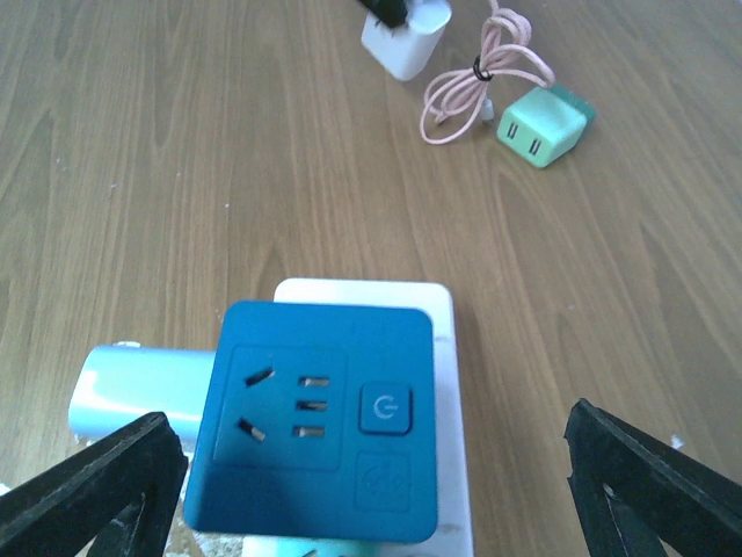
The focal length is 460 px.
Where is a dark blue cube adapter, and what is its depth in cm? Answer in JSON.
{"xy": [315, 447], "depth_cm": 11.0}
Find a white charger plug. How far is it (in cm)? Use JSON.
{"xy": [402, 49], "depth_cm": 25.5}
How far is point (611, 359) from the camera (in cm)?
22.4
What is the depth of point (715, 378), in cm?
22.2
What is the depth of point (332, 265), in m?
0.241
